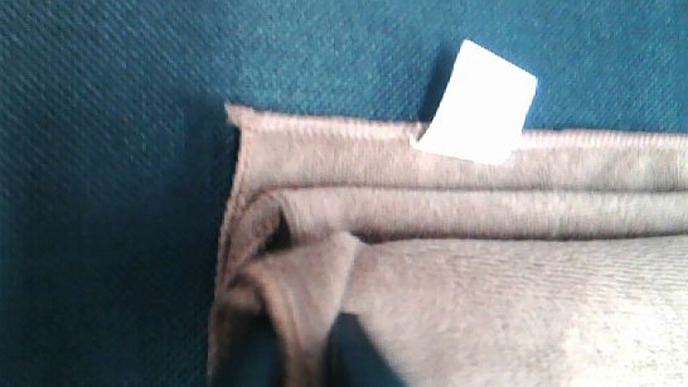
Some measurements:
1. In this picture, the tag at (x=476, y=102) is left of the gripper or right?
right
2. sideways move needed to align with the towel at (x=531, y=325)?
5.7 cm right
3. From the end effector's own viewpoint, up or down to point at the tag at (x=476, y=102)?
up
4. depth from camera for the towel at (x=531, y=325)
15.3 cm
